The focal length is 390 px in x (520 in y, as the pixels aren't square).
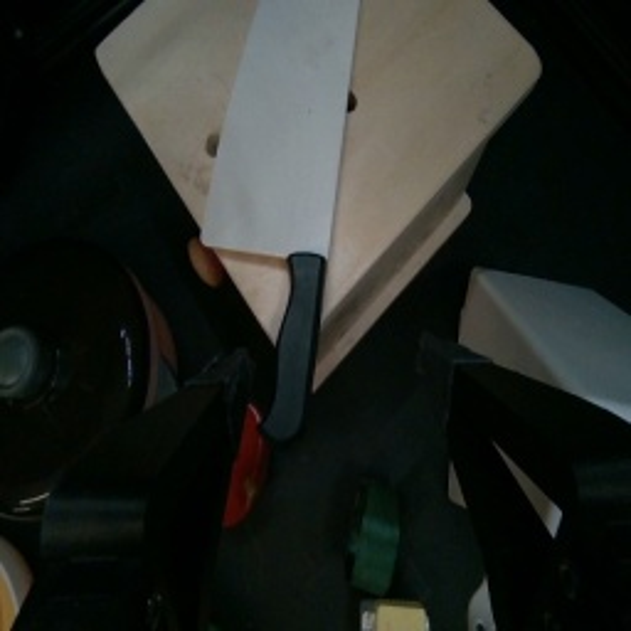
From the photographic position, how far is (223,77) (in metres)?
0.17

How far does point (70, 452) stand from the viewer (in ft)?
0.60

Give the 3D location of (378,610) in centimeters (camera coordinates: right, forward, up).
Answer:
(3.1, 19.7, -11.4)

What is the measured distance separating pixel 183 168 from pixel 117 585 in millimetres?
126

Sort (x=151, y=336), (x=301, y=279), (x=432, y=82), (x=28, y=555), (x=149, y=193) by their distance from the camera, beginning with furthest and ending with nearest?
(x=149, y=193)
(x=28, y=555)
(x=151, y=336)
(x=432, y=82)
(x=301, y=279)

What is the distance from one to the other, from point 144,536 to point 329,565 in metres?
0.18

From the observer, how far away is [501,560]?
0.10 m

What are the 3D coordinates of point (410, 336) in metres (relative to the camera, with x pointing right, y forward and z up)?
(0.061, 0.256, -0.011)

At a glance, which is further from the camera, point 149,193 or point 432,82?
point 149,193

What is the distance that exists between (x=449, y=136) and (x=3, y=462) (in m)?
0.23

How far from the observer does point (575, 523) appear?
0.07 meters

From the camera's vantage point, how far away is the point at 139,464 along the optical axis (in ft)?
0.25

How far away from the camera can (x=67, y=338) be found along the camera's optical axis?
0.19 m

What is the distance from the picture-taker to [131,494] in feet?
0.23

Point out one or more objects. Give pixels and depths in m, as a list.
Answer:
- cleaver (292, 188): 0.151 m

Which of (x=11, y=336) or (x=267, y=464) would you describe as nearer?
(x=11, y=336)

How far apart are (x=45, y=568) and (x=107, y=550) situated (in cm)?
1.1

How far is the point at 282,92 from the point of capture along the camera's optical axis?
163 mm
